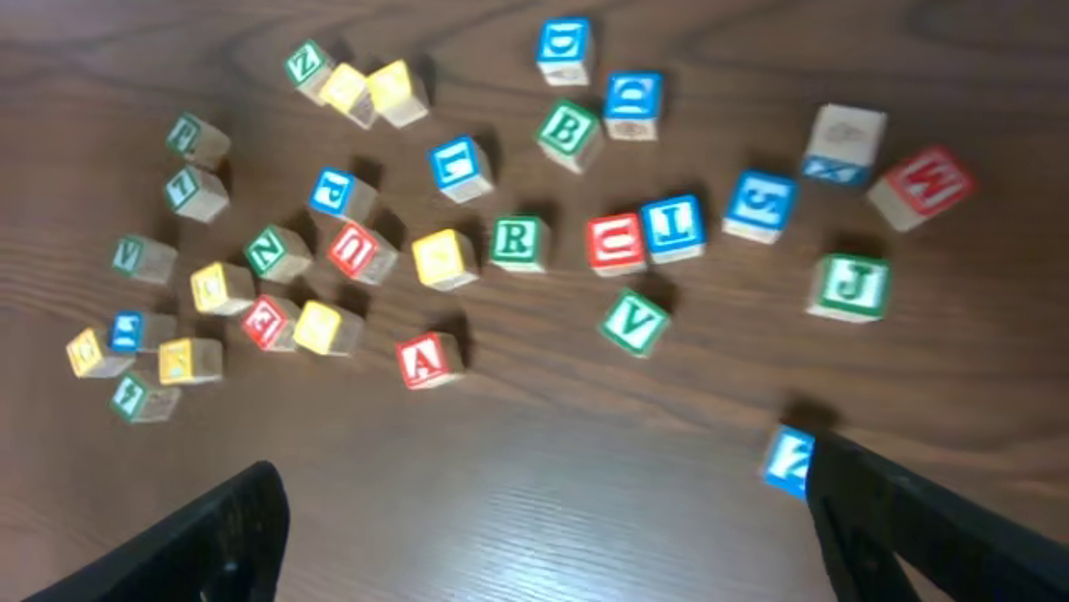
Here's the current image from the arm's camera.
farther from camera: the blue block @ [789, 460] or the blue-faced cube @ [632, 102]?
blue-faced cube
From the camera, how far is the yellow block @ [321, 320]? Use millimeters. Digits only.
371
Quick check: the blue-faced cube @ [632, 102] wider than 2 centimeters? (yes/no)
yes
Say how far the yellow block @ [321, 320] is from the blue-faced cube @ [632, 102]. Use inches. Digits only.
9.8
